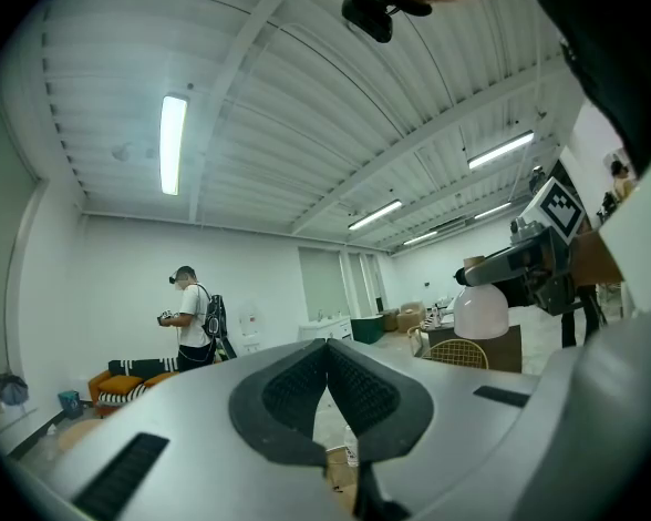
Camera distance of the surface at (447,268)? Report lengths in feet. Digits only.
17.0
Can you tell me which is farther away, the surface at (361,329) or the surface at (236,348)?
surface at (361,329)
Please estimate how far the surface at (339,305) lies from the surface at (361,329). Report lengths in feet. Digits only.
2.8
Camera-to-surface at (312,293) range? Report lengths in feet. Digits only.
12.6
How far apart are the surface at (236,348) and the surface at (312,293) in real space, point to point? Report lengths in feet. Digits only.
6.5
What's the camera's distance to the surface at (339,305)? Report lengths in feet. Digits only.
14.1
